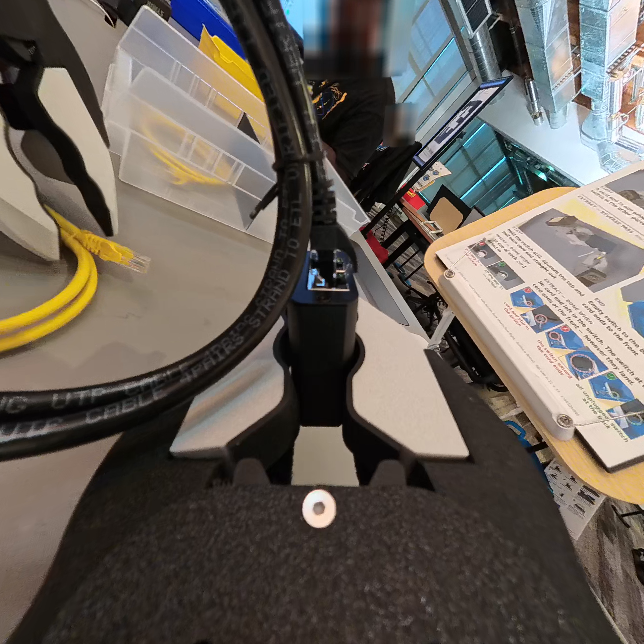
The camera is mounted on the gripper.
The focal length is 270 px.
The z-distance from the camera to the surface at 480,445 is 64 millimeters.
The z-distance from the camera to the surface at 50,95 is 148 millimeters.
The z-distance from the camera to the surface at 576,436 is 252 millimeters.
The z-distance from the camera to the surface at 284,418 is 71 millimeters.
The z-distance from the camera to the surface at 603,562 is 2195 millimeters.
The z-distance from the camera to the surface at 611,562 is 2322 millimeters.
